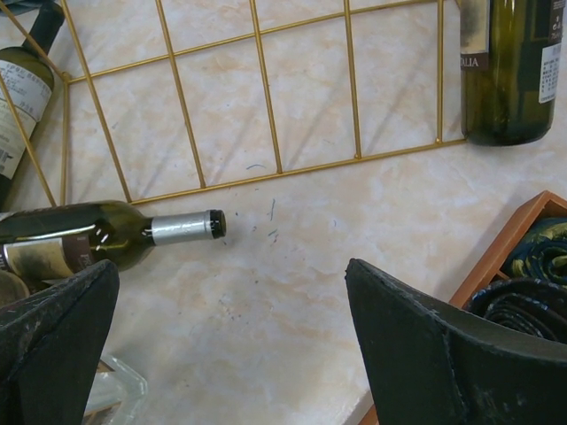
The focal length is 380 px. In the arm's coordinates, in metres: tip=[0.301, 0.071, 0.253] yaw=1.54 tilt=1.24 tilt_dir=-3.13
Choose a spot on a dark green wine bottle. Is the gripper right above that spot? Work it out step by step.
Dark green wine bottle: at (42, 243)
Where the gripper would land: (267, 325)
Offset right in the picture: about -0.204 m
Offset up in the picture: about 0.068 m
Picture right, in the arm's axes = (cos(yaw), sin(yaw)) = (cos(1.54), sin(1.54)) = (0.031, 1.000)
Picture up, in the arm's axes = (-sin(yaw), cos(yaw)) = (-1.000, 0.031)
Move = offset right * picture right + offset up * picture up = -0.204 * (0.031, 1.000) + 0.068 * (-1.000, 0.031) = (-0.074, -0.202) m
Target = tip + move = (0.301, 0.071) + (-0.074, -0.202) = (0.227, -0.131) m
Distance to move = sqrt((-0.074)^2 + (-0.202)^2) = 0.215 m
Lined up (within 0.02 m)? 0.215 >= 0.02, so no
